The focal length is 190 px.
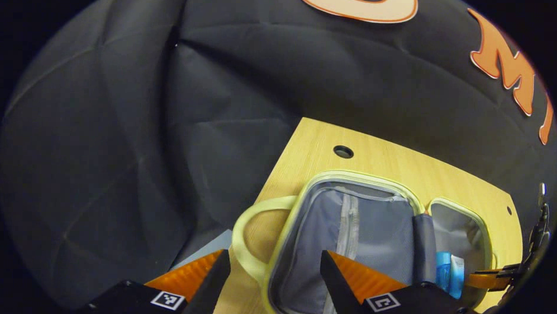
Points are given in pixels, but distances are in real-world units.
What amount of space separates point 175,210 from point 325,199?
668 mm

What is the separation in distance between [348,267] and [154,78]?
64.0 centimetres

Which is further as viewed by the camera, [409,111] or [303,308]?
[409,111]

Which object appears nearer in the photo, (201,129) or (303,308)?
(303,308)

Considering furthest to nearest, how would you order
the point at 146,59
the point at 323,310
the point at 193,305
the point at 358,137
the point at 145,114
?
the point at 358,137 → the point at 145,114 → the point at 146,59 → the point at 323,310 → the point at 193,305

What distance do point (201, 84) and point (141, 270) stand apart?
2.913 ft

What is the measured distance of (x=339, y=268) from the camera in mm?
102

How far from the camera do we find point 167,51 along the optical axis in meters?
0.429

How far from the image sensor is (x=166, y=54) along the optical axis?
43.5 centimetres

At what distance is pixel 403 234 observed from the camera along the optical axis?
23.4 cm

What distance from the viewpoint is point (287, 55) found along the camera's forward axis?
46.5 centimetres

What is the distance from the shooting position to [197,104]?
0.593 m

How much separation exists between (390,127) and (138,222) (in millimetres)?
935

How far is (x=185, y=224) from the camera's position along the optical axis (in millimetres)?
765

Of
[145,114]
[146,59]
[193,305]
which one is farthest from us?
[145,114]

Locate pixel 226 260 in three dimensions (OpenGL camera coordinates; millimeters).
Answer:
(-41, -91, -124)

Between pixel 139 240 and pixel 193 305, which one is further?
pixel 139 240

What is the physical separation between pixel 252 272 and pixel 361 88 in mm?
544

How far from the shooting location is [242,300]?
17.3cm

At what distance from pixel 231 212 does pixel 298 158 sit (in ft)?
1.852

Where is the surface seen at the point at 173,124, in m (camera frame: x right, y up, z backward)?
(-0.365, 0.134, -0.587)

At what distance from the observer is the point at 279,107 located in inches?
24.34

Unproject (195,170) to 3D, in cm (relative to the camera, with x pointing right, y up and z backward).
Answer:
(-33.7, -5.8, -71.4)
